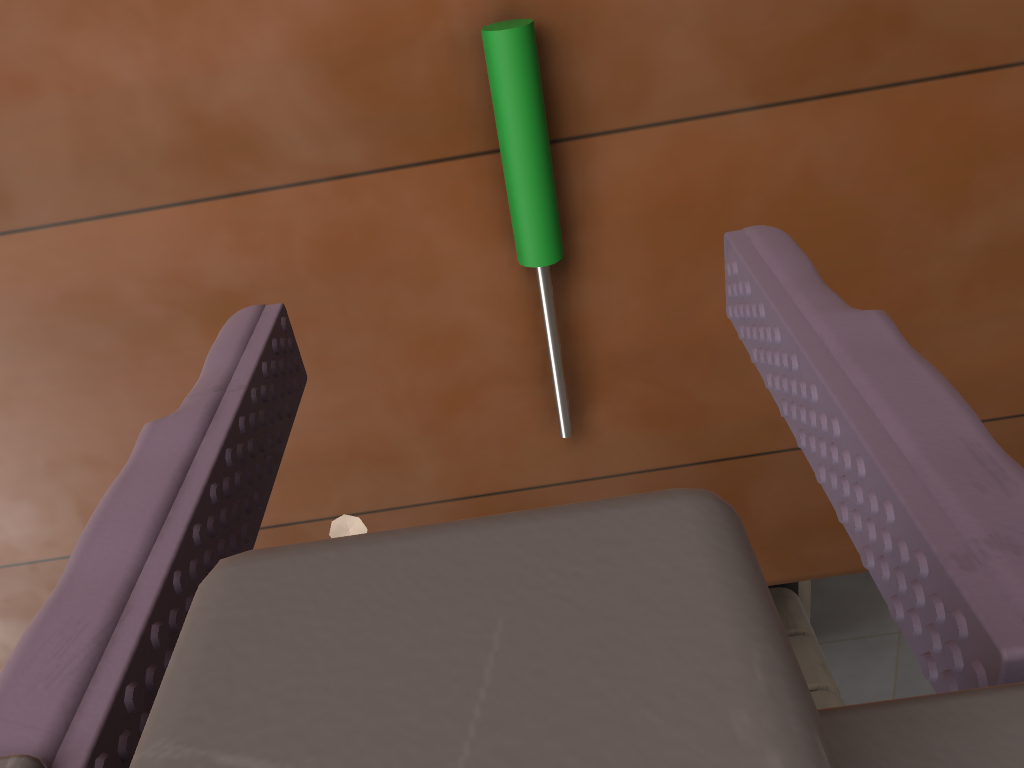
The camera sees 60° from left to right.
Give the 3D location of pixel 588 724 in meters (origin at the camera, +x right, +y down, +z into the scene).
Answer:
(0.003, 0.014, 0.038)

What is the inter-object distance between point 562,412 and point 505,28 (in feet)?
0.454

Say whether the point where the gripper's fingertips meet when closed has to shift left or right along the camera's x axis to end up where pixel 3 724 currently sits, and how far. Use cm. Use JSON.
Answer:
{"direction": "left", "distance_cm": 4.8}

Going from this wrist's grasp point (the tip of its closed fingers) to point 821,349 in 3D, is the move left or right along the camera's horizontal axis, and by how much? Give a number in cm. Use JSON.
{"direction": "right", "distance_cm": 4.3}

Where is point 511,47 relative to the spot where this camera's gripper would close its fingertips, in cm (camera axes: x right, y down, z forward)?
(0.1, -8.5, 9.6)

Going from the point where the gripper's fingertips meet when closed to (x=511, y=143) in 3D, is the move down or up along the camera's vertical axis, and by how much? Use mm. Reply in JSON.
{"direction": "up", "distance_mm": 61}

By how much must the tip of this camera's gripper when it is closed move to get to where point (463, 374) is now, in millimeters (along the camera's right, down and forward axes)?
(-18, 11, 171)

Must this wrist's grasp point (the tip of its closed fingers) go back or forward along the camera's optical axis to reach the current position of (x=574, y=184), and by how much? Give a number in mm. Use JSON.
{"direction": "forward", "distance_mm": 135}

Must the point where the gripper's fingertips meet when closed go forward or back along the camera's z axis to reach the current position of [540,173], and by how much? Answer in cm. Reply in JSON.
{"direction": "forward", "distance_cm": 11.7}

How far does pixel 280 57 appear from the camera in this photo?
279 mm

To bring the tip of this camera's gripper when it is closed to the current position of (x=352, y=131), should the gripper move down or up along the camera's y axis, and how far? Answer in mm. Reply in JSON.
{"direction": "up", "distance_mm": 68}

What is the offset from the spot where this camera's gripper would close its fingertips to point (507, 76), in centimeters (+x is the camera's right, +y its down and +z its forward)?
(-0.1, -7.8, 10.1)

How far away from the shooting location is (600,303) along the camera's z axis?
0.326 metres

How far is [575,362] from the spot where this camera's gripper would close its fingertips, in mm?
172

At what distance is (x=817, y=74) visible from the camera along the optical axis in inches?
11.31

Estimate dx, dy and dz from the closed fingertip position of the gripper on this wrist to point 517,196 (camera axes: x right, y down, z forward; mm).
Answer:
(3, -46, 121)

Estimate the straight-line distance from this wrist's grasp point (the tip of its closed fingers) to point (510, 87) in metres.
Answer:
0.127

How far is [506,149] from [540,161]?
11 mm

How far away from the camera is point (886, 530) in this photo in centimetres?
10.0
